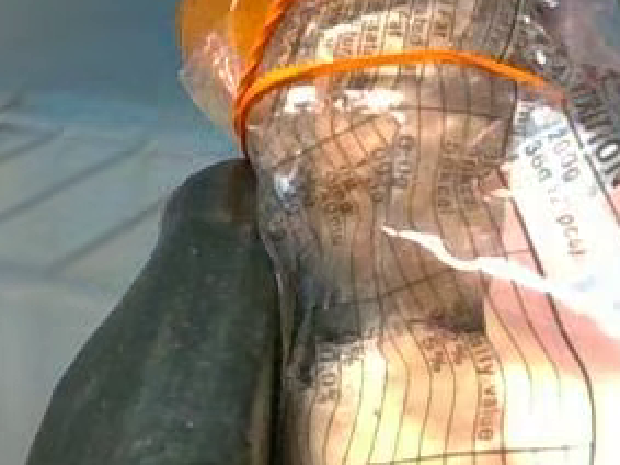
Prompt: Please tell me the depth of the spot at pixel (542, 88) as seen from the camera. In cm, please. Number only.
Response: 6.6

Prompt: How far is the rolled snack bag at pixel (476, 139) from where the picture was taken? In cm, please. Number only.
Response: 6.5

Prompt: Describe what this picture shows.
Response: A close-up of a clear printed plastic packet with an orange band around it, next to a smooth dark object, with a blurry blue-grey background.

Prompt: What is the depth value of the spot at pixel (540, 347)? In cm, please. Number only.
Response: 6.0

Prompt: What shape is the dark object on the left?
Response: Long and rounded, narrower at the top

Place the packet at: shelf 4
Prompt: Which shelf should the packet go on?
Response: The packet should go on shelf 4.

Prompt: Distance between the spot at pixel (540, 347) and the rolled snack bag at pixel (476, 139) please
In cm, please. Number only.
Response: 1.6

